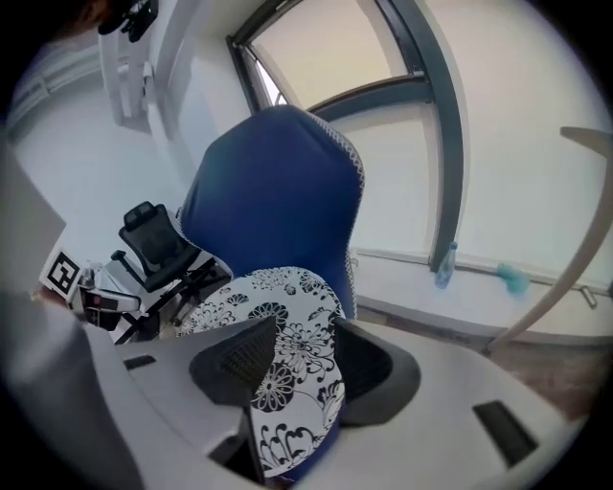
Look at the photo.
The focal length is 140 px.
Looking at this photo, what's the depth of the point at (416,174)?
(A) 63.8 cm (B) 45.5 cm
(B)
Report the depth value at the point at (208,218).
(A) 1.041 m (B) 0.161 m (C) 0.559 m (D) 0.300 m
(D)
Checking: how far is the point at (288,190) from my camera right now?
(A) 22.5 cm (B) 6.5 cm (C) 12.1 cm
(A)
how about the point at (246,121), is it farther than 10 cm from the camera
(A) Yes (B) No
(A)
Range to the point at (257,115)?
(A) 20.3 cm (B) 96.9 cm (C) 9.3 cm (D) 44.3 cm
(A)
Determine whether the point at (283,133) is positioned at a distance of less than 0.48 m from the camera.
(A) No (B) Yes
(B)
